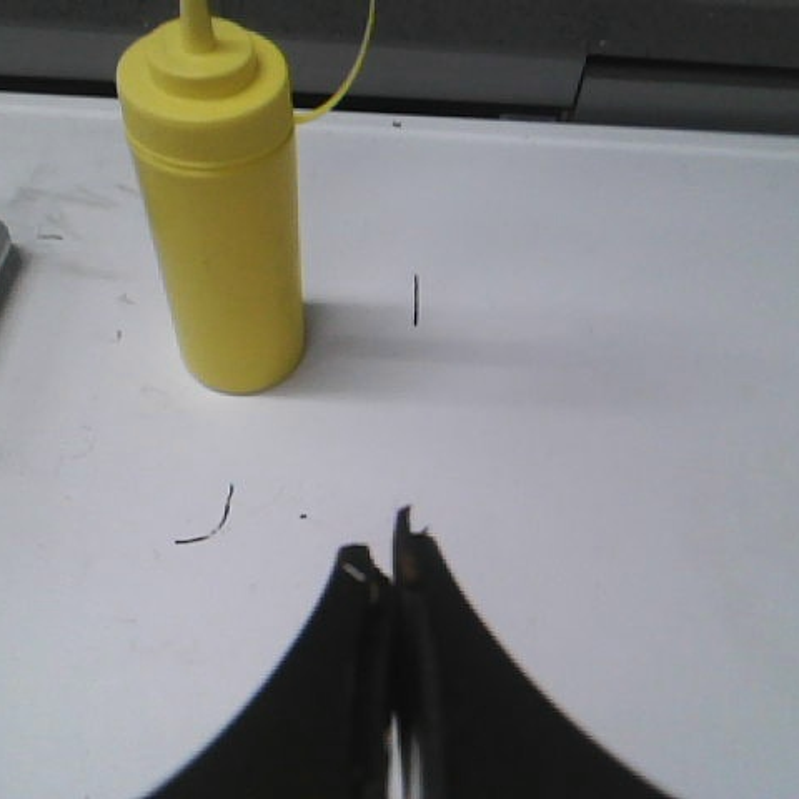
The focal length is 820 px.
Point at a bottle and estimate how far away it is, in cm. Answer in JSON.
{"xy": [203, 84], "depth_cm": 27.7}
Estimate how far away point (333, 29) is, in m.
0.500
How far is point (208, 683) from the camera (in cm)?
32.4
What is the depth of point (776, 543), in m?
0.370
